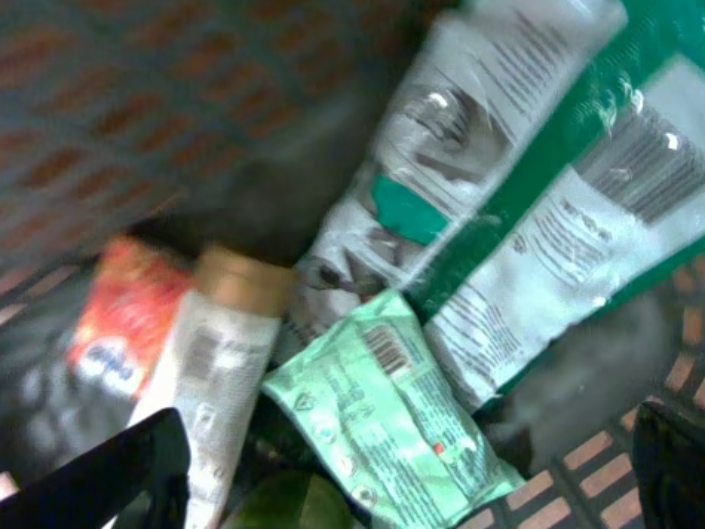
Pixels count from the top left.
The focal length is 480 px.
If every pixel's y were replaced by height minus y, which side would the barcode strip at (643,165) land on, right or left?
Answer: right
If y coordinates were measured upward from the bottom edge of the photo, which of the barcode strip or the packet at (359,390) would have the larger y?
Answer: the barcode strip
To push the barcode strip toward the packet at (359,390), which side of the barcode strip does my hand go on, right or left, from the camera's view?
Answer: right
